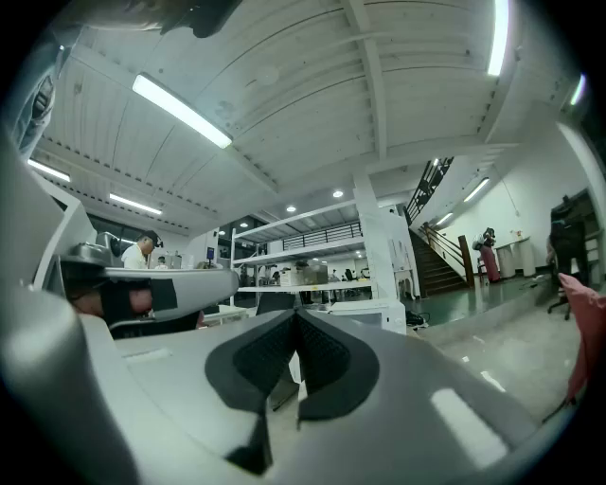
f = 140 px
Out of point (234, 146) and point (232, 168), closest to the camera is point (234, 146).
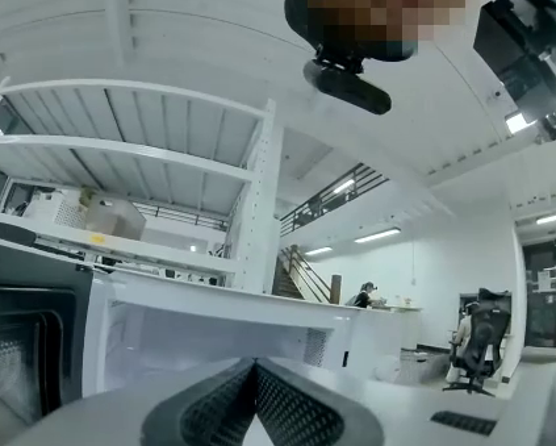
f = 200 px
Out of point (239, 137) and point (153, 257), closest to the camera is point (153, 257).
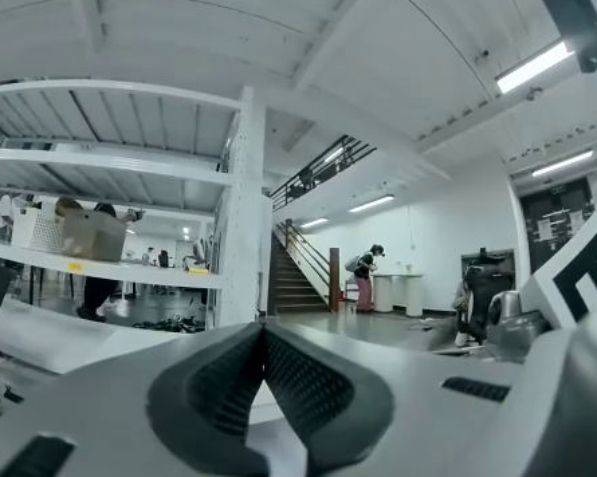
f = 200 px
Out of point (220, 122) and point (293, 78), closest to the camera is point (220, 122).
